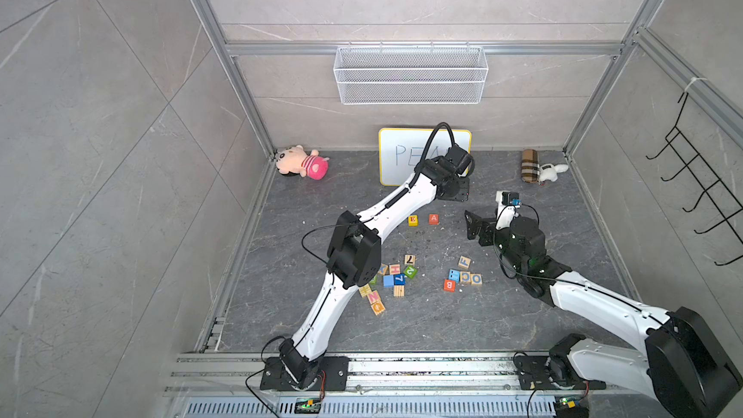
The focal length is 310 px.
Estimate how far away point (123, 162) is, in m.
0.624
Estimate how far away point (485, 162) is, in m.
1.201
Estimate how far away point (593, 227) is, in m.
1.019
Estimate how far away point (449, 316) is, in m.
0.840
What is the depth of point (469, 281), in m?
0.891
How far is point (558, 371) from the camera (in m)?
0.664
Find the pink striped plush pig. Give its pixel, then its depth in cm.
(290, 160), 110.0 cm
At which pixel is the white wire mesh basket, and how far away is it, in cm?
(362, 80), 95.5 cm
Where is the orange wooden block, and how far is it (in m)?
(378, 307), 0.842 m
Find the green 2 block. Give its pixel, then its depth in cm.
(410, 271), 90.6 cm
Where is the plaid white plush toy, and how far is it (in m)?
(531, 172), 1.119 m
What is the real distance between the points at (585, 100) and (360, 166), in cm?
84.3
